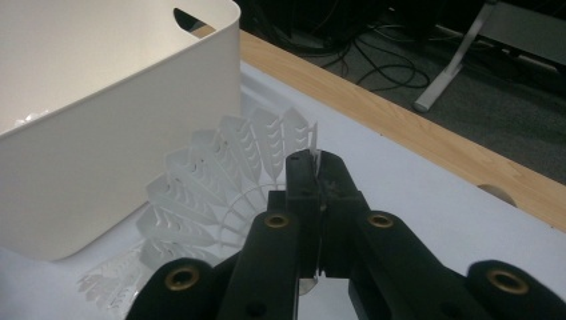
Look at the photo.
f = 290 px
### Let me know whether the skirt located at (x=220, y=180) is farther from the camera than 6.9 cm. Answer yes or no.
Yes.

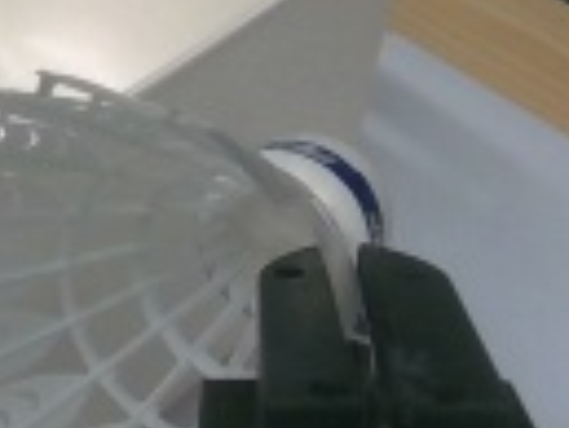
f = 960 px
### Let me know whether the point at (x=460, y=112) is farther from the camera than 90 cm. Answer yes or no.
No.

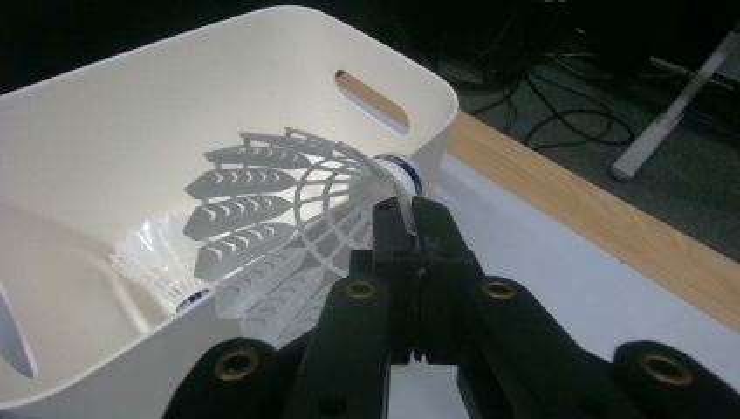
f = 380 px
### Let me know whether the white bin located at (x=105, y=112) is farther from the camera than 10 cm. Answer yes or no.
Yes.

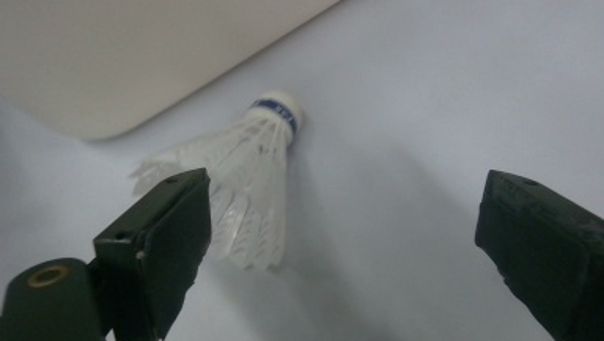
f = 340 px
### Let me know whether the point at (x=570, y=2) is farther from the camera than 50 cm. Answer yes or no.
No.

